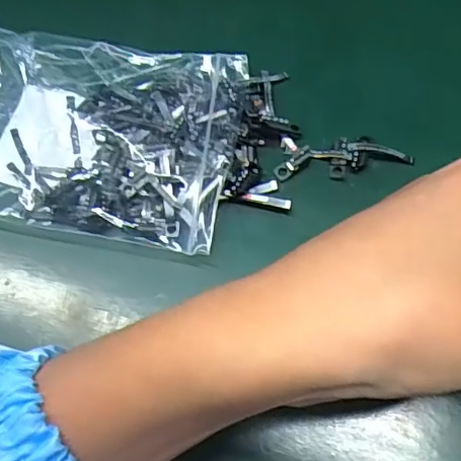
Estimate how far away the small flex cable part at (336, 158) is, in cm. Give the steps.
Opposite edges: (279, 164), (413, 164)
Actual span ≈ 5.5 cm
Span in the image = 413 − 279 = 134 px
Focal length ≈ 570 px
Distance = focal length × actual span ÷ span in the image = 570 × 5.5 ÷ 134 = 23.4 cm
